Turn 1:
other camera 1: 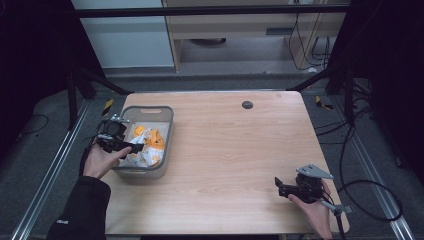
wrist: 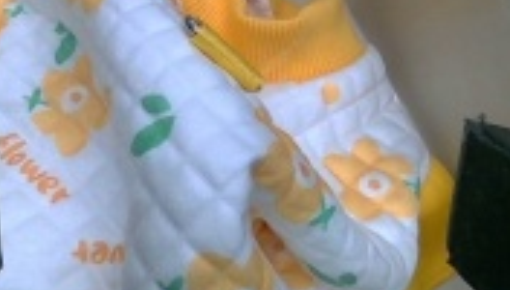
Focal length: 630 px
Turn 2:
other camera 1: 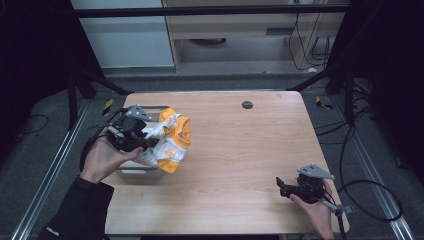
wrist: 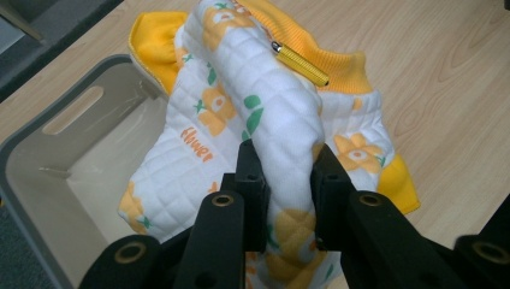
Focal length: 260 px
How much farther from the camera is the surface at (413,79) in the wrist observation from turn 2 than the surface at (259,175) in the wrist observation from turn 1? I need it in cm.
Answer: 21.4 centimeters
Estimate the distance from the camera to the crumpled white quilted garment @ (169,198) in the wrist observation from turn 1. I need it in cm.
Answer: 12.7 centimeters
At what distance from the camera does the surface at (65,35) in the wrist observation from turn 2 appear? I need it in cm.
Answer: 121.0 centimeters
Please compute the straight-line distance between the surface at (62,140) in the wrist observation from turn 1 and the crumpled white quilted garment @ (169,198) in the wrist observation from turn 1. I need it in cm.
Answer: 6.4 centimeters
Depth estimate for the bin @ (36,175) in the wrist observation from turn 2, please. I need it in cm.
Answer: 30.8 centimeters
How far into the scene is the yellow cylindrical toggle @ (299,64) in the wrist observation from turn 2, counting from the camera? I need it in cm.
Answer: 12.4 centimeters
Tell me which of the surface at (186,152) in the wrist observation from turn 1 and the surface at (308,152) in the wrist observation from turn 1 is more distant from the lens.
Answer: the surface at (308,152) in the wrist observation from turn 1
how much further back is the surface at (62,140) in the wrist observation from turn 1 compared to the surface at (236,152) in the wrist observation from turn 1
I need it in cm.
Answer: 5.2 centimeters
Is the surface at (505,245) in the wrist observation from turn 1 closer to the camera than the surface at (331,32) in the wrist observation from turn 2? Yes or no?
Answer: yes
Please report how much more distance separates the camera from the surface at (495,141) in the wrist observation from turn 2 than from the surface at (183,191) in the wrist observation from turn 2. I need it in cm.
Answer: 19.8 centimeters
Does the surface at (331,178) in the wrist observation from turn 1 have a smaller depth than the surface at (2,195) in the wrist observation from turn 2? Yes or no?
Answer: yes
